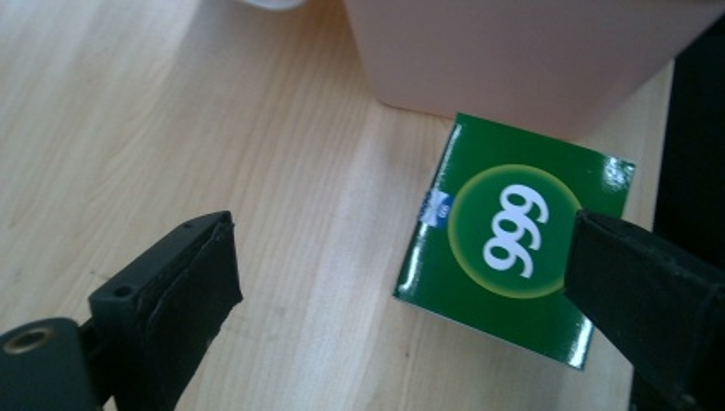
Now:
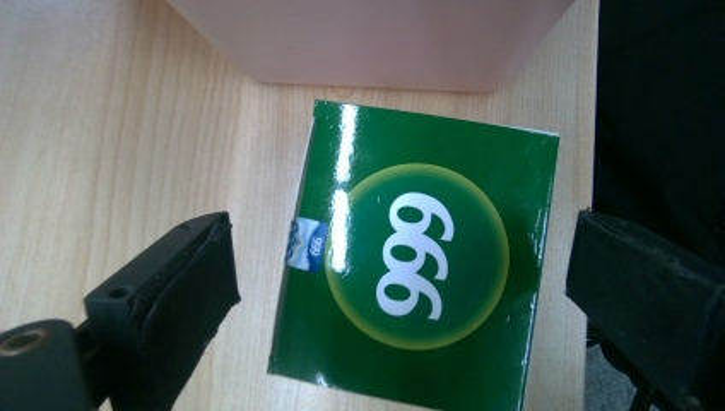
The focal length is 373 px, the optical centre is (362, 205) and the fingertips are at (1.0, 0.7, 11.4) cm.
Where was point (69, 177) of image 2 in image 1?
[223, 151]
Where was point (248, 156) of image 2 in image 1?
[365, 158]
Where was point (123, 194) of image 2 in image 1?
[261, 171]
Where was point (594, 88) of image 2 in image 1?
[660, 151]
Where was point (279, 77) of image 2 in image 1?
[403, 102]
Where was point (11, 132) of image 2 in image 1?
[187, 113]
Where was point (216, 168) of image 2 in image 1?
[337, 163]
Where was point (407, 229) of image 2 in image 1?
[513, 209]
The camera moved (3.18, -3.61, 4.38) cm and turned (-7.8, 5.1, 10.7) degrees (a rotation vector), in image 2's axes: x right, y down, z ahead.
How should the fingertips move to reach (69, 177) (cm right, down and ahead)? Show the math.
In image 1: (223, 151)
Lens distortion: small
Without the rotation = (223, 151) rotated by (7.8, -5.1, -10.7) degrees = (167, 127)
Disparity in x = 167 - 69 = 98 px
Pixels from centre = 167 - 362 = -195 px
Depth = (focal length · move right - pixels from centre · move ahead) / disparity = (373 · 3.18 - (-195) · 4.38) / 98 = (1186.14 - (-854.1)) / 98 = 2040.24 / 98 = 20.8 cm
Right of the camera ≈ -16.6 cm
Down from the camera ≈ -1.6 cm
From the fingertips = (right, down, depth) - fingertips = (-16.6, -1.6, 20.8) - (1.0, 0.7, 11.4) = (-17.6, -2.3, 9.4) cm
Between the fingers? no
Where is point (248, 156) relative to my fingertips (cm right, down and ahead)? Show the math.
In image 1: (365, 158)
Lens distortion: small
Without the rotation = (365, 158) rotated by (7.8, -5.1, -10.7) degrees = (318, 109)
Disparity in x = 318 - 248 = 70 px
Pixels from centre = 318 - 362 = -44 px
Depth = (focal length · move right - pixels from centre · move ahead) / disparity = (373 · 3.18 - (-44) · 4.38) / 70 = (1186.14 - (-192.72)) / 70 = 1378.86 / 70 = 19.7 cm
Right of the camera = (x - centre x) · depth / focal length = (248 - 362) · 19.7 / 373 = -6.0 cm
Down from the camera = (y - centre y) · depth / focal length = (156 - 205) · 19.7 / 373 = -2.6 cm
From the fingertips = (right, down, depth) - fingertips = (-6.0, -2.6, 19.7) - (1.0, 0.7, 11.4) = (-7.0, -3.3, 8.3) cm
Between the fingers? no
